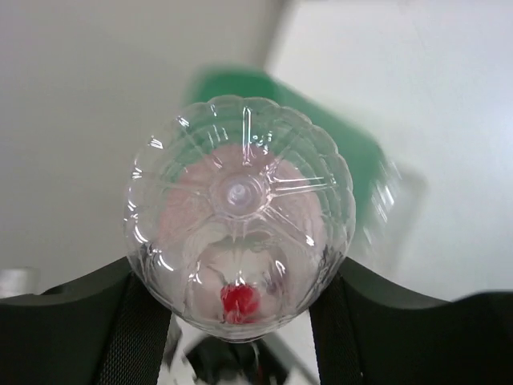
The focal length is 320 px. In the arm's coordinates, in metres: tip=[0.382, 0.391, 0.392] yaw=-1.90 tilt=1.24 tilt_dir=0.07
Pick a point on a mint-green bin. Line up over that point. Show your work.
Mint-green bin: pixel (364, 156)
Where the gripper would land: (471, 245)
Gap right in the picture ≈ -0.107 m
Gap up in the picture ≈ 0.126 m
Picture right, in the arm's axes = (cos(yaw), sin(yaw)) = (cos(-1.90), sin(-1.90)) = (-0.323, -0.946)
Picture up, in the arm's axes = (-sin(yaw), cos(yaw)) = (0.946, -0.323)
Move = gap right × picture right + gap up × picture up = -0.107 × (-0.323, -0.946) + 0.126 × (0.946, -0.323) = (0.154, 0.061) m
Goal = tip + move = (0.382, 0.391) + (0.154, 0.061) = (0.536, 0.452) m
Distance to move = √(0.154² + 0.061²) = 0.166 m
Lined up to begin with (within 0.02 m)? 0.166 ≥ 0.02, so no
